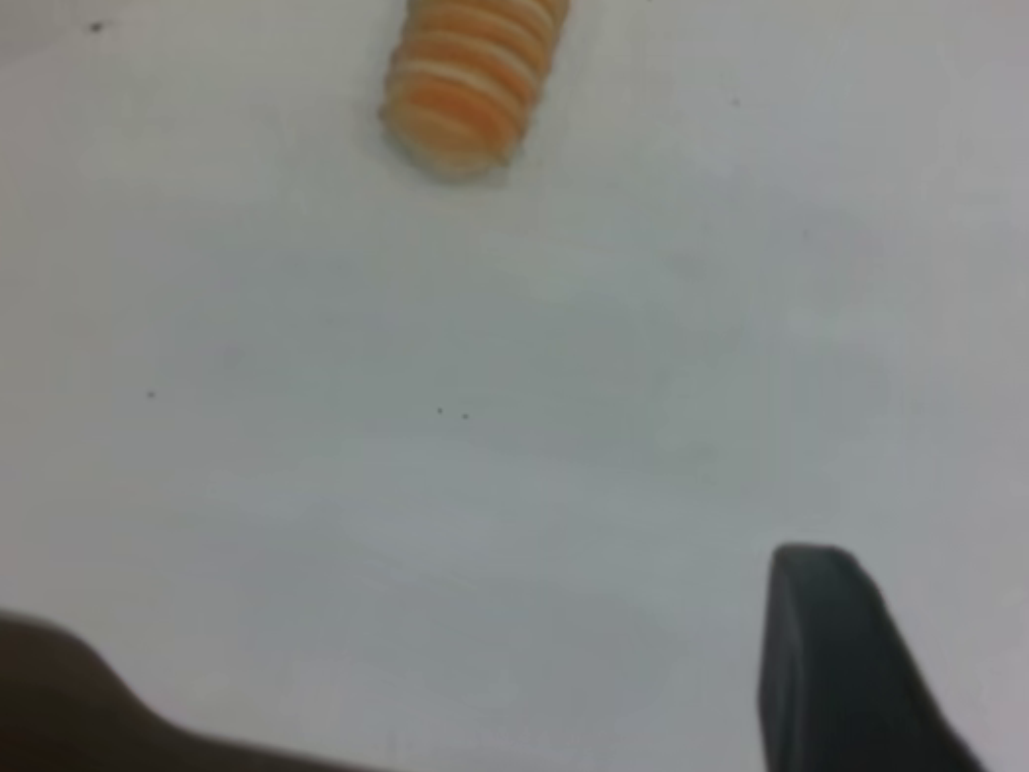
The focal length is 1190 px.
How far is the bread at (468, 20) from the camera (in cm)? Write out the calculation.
Real size ≈ 6.6 cm
Edges: (406, 1), (556, 48)
Size in the image = sqrt((556 - 406)^2 + (48 - 1)^2) = 157 px
Depth = focal length * real size / size in the image = 1190 * 6.6 / 157 = 50.0 cm
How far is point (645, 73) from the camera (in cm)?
52.7
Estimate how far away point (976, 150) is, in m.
0.524
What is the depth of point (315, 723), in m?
0.402
